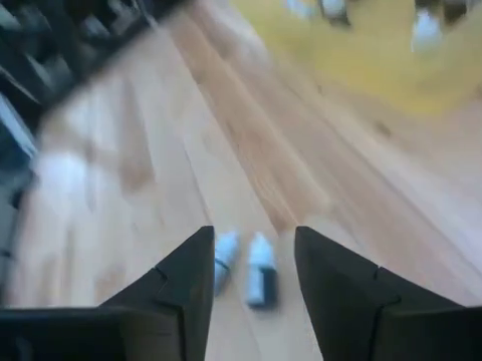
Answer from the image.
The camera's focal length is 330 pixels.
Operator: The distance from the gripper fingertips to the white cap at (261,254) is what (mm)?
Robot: 106 millimetres.
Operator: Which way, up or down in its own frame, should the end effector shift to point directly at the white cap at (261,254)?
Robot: Down.
